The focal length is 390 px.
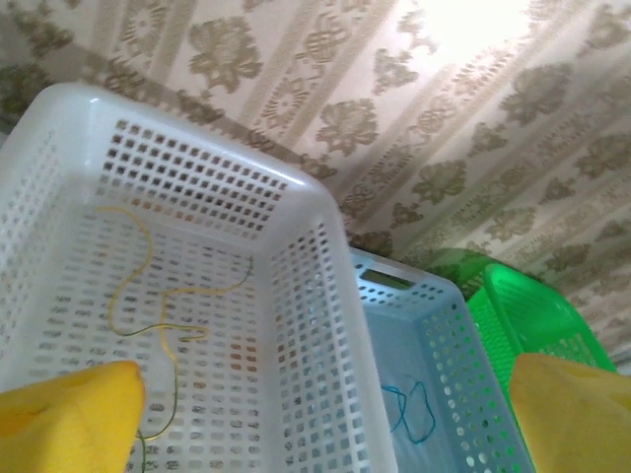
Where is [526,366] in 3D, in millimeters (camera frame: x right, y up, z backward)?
(48, -30, -87)

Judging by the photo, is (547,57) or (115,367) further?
(547,57)

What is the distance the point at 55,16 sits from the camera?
1.053 ft

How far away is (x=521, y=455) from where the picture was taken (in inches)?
14.57

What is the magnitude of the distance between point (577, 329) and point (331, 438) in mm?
545

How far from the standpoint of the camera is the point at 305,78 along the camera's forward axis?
370 mm

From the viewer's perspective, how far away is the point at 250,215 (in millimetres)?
408

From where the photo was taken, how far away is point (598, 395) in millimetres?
69

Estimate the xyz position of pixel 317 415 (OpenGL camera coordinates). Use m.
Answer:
(-0.001, -0.139, -0.299)

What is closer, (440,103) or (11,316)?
(11,316)

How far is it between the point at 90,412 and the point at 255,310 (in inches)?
12.33

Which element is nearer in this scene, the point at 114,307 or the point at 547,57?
the point at 114,307

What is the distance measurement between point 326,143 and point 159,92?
6.96 inches

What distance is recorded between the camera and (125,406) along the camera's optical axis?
3.47 inches

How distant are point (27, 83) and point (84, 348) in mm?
264

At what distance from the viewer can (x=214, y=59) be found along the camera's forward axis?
353 millimetres

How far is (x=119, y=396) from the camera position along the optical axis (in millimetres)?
86

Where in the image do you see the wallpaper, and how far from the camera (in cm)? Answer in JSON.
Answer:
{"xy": [473, 20], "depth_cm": 33.8}
